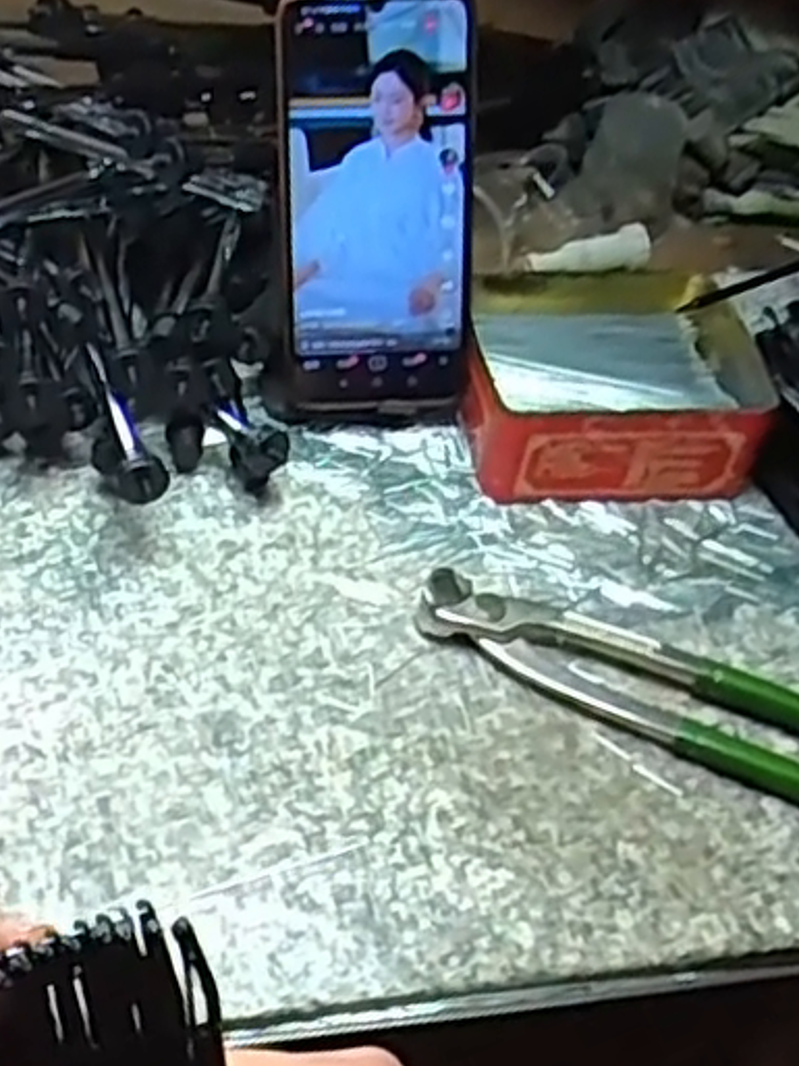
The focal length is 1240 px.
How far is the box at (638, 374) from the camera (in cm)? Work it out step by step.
Edges: (462, 398), (778, 398)
Physical span: about 14.0 cm
Span in pixels = 778 - 462 = 316 px
Depth = focal length * physical span / span in pixels = 1240 * 14.0 / 316 = 54.9 cm
